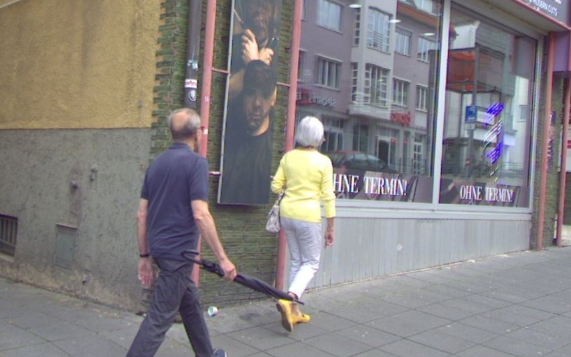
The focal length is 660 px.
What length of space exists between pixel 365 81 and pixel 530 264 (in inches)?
1108

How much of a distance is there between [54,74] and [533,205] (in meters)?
7.31

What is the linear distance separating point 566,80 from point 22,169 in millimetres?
8637

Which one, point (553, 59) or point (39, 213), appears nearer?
point (39, 213)

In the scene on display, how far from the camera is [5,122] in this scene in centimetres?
717

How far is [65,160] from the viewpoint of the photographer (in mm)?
6249

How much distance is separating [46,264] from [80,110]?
1.54m

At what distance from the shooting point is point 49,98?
21.4 ft

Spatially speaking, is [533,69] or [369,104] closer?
[533,69]

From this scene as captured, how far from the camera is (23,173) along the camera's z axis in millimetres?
6797

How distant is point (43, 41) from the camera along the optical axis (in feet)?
21.8

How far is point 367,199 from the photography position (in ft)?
23.8

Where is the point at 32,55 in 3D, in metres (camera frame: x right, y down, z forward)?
(-2.71, -1.27, 6.78)

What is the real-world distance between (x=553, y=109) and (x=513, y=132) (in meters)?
0.62

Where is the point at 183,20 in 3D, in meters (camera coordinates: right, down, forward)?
(-0.82, -1.21, 5.20)

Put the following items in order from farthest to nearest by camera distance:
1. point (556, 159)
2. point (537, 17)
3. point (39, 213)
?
point (556, 159) > point (537, 17) > point (39, 213)

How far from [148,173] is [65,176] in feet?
9.03

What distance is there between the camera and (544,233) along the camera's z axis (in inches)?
417

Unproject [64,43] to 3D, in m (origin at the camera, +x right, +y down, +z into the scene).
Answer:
(-2.21, -1.30, 6.35)

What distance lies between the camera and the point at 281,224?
5.44m

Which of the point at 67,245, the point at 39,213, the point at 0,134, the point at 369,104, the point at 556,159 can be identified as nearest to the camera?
the point at 67,245

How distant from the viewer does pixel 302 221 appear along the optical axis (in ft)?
17.3

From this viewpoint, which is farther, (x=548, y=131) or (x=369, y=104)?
(x=369, y=104)
